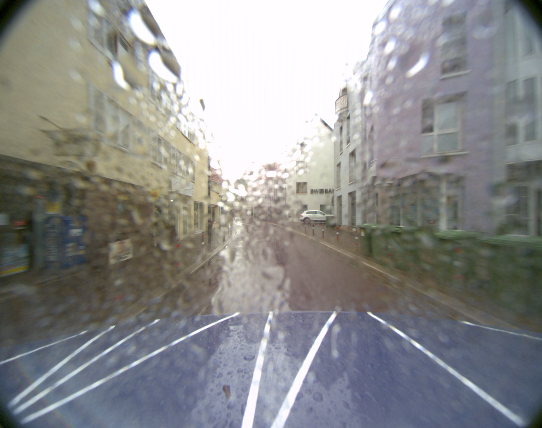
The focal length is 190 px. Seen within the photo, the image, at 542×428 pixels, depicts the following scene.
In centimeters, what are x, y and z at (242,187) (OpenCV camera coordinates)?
(-606, -579, 3909)

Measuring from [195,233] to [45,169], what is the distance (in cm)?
974

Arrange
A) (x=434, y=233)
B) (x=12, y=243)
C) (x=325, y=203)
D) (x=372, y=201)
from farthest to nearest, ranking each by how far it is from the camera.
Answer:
(x=325, y=203) → (x=372, y=201) → (x=434, y=233) → (x=12, y=243)

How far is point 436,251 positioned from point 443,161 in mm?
5296

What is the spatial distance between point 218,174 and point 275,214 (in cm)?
1448

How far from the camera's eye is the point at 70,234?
4.65 m

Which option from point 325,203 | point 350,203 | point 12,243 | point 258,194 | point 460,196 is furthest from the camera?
point 258,194

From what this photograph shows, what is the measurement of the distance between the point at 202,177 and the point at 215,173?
12.7m

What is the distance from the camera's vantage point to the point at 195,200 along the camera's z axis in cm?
1334

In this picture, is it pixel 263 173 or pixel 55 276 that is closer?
pixel 55 276

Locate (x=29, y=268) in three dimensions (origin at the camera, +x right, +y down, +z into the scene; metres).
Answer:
(-5.34, 1.14, 4.20)

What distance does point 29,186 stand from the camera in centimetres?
399

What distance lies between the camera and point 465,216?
22.5 feet

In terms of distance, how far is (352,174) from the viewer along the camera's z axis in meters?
13.8

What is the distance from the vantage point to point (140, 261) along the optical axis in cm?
664

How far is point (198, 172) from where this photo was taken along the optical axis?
1393 cm

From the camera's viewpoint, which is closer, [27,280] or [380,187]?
[27,280]

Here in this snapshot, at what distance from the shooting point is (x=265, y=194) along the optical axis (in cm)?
3824

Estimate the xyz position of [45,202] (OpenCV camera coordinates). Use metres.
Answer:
(-5.49, -0.32, 4.60)

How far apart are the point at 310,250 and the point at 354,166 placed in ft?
28.6

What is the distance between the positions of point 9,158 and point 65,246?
2.03 meters

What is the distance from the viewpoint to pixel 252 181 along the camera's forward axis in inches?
1522

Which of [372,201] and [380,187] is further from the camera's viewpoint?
[372,201]
